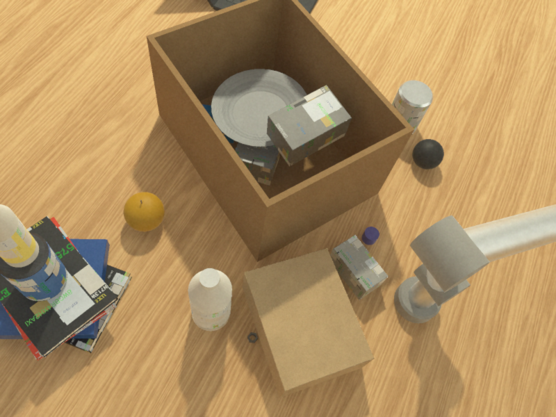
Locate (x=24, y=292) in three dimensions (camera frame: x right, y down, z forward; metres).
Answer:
(-0.385, 0.127, 0.753)

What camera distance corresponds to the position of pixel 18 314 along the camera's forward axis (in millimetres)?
781

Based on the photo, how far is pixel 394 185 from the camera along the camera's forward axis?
105.3cm

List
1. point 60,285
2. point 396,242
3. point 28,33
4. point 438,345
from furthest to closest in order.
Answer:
point 28,33 > point 396,242 > point 438,345 > point 60,285

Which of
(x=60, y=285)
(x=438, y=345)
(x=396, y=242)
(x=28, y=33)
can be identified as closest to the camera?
(x=60, y=285)

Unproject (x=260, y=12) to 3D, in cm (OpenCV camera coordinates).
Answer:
(-3.4, -39.1, 98.6)

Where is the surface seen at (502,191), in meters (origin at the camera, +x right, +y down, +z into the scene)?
(0.486, -0.037, 1.075)

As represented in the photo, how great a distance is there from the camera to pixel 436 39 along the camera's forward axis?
1.280 m

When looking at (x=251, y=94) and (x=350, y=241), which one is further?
(x=251, y=94)

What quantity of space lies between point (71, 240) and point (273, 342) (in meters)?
0.397

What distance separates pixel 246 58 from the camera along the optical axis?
107.5cm

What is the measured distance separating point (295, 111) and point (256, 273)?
11.90 inches

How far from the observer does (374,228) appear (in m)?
0.972

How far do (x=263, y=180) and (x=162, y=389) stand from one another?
43.3cm

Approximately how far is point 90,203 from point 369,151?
1.774 feet

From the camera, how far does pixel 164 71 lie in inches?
34.98

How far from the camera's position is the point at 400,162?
1.083m

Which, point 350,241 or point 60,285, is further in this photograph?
point 350,241

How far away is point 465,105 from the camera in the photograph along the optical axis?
118.2cm

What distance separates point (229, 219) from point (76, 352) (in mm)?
356

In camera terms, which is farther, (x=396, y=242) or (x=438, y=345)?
(x=396, y=242)

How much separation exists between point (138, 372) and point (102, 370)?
2.32 inches

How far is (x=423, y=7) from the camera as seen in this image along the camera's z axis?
1.333 meters
